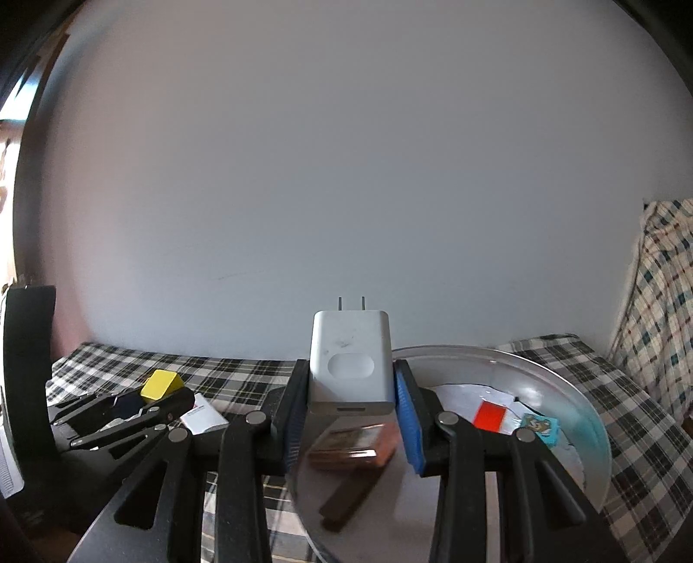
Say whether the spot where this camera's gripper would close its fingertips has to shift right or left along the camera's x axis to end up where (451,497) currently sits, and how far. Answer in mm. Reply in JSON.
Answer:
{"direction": "right", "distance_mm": 22}

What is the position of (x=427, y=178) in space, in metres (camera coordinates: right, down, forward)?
(0.106, -0.162, 0.324)

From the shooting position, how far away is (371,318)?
122 millimetres

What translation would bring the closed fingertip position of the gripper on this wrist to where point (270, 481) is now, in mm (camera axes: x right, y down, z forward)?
(-72, 128, 60)

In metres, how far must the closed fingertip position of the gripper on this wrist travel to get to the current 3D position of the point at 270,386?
0.253

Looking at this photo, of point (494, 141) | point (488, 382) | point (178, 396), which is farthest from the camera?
point (494, 141)

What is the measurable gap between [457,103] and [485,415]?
1.279 feet

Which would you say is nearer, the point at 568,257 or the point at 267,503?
the point at 267,503

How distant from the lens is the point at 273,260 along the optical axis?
36.9cm

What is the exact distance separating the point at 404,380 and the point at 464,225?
310 mm

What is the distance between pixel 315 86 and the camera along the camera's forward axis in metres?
0.285

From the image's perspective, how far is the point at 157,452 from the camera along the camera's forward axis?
51mm

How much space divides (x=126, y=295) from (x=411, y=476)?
573mm

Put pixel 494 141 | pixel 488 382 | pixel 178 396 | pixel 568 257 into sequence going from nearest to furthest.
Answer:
pixel 178 396, pixel 488 382, pixel 494 141, pixel 568 257

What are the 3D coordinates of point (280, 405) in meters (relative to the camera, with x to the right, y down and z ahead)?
(-0.023, 0.036, 0.082)

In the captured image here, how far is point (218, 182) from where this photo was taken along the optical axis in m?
0.339

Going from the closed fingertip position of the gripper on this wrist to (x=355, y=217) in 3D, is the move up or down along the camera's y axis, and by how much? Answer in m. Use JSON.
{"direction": "up", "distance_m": 0.145}

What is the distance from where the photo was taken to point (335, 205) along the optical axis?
1.122ft

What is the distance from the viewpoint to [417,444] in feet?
0.222

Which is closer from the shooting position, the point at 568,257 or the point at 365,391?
the point at 365,391

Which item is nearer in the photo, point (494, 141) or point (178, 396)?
point (178, 396)

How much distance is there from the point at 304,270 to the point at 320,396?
28.5cm

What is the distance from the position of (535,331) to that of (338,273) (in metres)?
0.354

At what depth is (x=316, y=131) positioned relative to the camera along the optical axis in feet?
1.018

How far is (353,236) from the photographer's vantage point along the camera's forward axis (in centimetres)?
35.3

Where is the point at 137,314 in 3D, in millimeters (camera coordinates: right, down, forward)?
(-428, 32, 411)

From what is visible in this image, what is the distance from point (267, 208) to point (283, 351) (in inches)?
8.57
